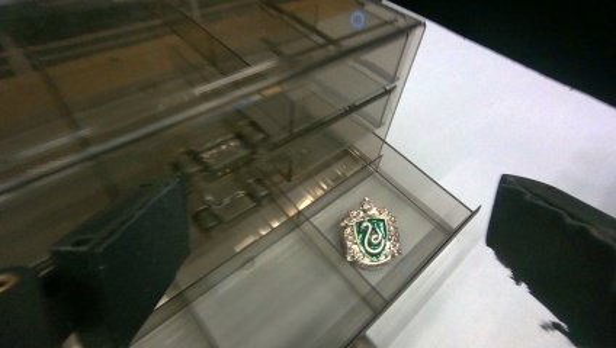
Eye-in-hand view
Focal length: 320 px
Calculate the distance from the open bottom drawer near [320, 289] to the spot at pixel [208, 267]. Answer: 6cm
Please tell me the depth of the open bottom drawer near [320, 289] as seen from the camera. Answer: 17cm
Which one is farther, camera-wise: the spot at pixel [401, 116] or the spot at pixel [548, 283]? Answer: the spot at pixel [401, 116]
